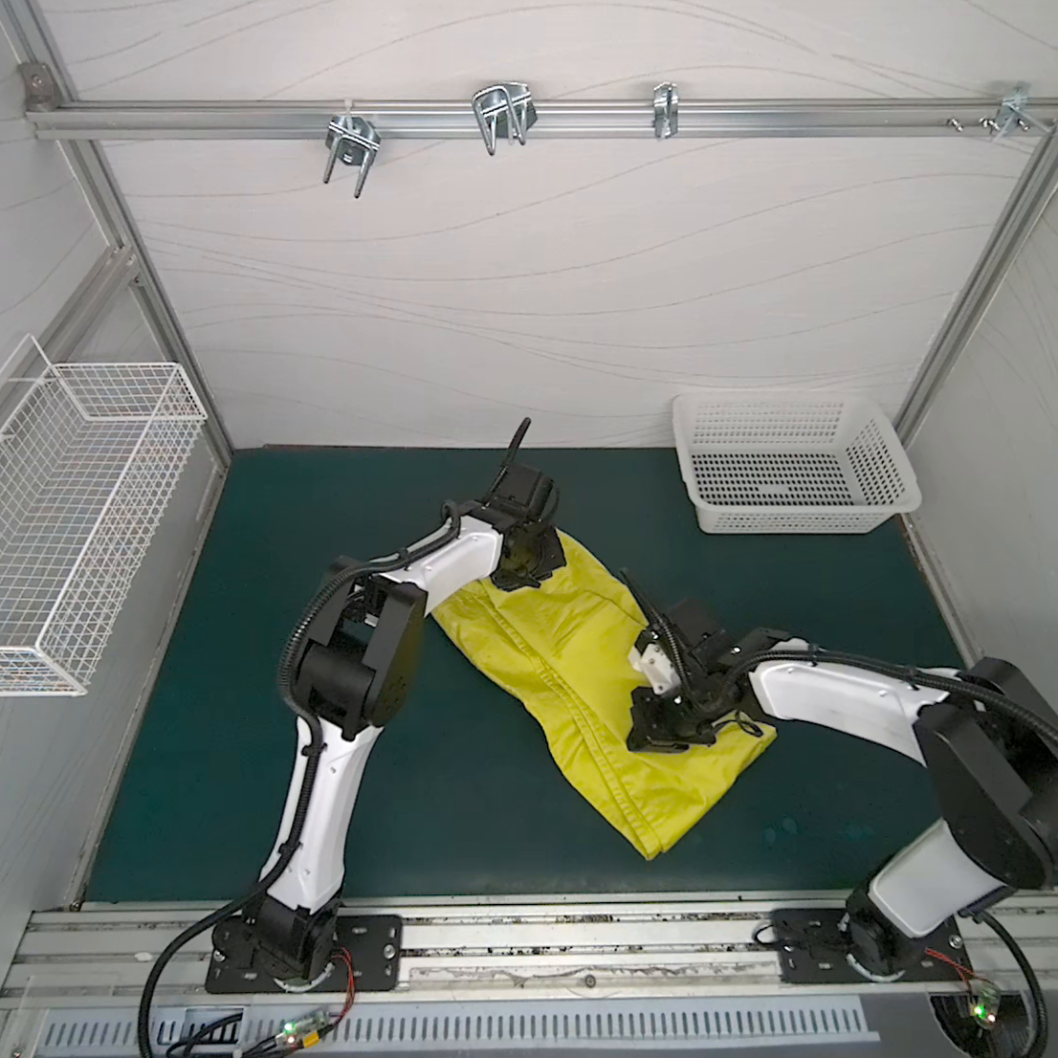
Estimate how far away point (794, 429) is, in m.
1.219
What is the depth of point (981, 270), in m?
0.985
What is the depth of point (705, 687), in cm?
68.1
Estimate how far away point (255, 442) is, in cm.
125.5
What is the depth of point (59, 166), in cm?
83.4
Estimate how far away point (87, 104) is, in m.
0.818
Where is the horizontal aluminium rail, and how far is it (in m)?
(1026, 116), 0.756 m
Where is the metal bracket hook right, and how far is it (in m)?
(1014, 103), 0.778 m
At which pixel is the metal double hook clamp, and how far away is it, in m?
(507, 112), 0.782 m
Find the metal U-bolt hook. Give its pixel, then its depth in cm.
(354, 140), 80.5 cm
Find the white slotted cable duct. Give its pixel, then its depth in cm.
(863, 1024), 71.6 cm
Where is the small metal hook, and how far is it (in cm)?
(665, 123), 79.2 cm
